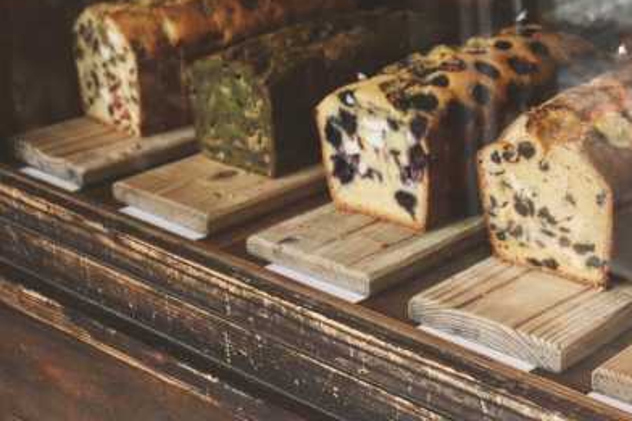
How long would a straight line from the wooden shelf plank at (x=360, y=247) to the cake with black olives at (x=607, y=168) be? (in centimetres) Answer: 20.2
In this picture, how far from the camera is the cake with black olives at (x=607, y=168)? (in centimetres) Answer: 149.3
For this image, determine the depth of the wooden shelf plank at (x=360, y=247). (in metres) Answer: 1.566
